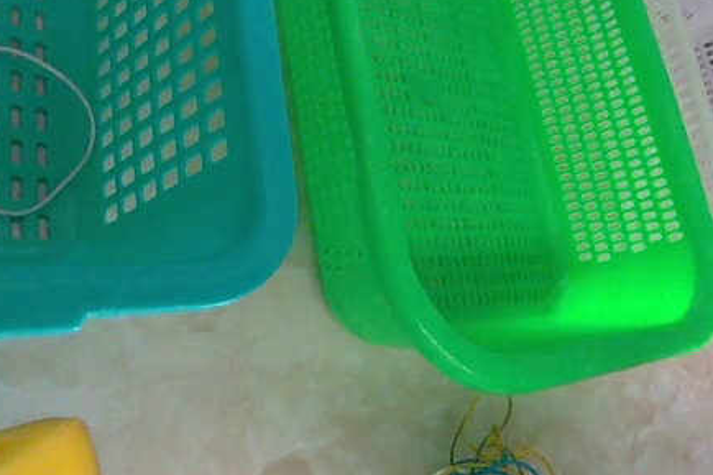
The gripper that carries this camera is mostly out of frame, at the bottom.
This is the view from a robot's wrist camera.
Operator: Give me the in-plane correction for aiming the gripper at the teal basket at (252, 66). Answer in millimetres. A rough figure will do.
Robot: 53mm left and 26mm up
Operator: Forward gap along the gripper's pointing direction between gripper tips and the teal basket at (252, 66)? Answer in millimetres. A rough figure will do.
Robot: 135mm
